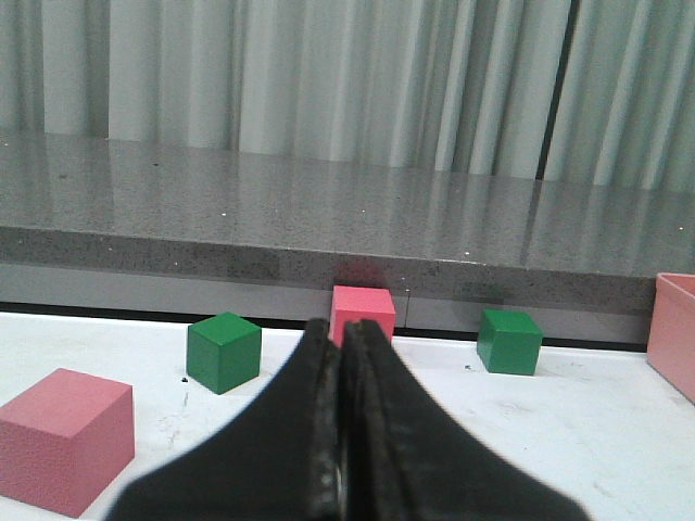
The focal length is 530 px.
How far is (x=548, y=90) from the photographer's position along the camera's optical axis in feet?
3.80

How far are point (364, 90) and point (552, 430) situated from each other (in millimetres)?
859

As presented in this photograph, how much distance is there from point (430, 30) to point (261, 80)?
1.214 ft

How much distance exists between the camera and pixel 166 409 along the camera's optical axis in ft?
1.43

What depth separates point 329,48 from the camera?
1121mm

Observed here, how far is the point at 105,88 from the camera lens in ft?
3.79

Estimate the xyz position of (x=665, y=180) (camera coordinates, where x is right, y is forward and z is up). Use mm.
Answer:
(746, 1266, 131)

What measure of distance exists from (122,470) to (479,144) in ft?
3.30

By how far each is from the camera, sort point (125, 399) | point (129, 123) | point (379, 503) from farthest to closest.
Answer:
point (129, 123), point (125, 399), point (379, 503)

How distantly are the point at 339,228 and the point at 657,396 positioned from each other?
0.38 m

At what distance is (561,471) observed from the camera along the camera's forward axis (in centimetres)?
41.1

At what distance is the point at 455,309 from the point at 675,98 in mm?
909

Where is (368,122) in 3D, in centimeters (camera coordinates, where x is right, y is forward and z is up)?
(4.5, 118.7, 25.5)

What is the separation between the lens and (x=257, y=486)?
0.06 m

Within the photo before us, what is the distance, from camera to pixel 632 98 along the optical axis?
3.848ft

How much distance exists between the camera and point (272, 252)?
565 millimetres

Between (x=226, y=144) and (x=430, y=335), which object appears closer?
(x=430, y=335)

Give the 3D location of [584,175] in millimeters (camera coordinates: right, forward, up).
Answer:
(543, 1231, 140)

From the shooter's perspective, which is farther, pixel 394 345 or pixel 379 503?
pixel 394 345

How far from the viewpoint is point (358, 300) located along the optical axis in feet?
1.76

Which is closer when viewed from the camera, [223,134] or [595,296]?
[595,296]

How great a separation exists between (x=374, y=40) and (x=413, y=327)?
0.74 meters

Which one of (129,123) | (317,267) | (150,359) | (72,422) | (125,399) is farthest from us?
(129,123)
